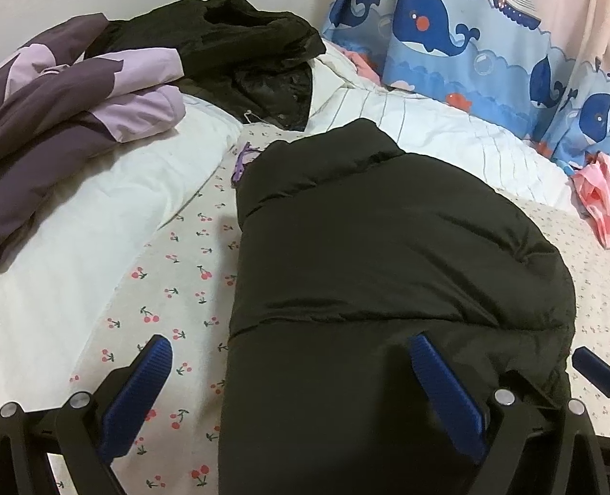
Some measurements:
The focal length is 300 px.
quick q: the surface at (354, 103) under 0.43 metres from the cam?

No

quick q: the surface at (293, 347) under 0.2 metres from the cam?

Yes

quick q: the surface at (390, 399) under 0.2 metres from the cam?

Yes

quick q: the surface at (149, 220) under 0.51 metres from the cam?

Yes

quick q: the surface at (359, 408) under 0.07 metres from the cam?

No

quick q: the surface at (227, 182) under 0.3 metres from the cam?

No

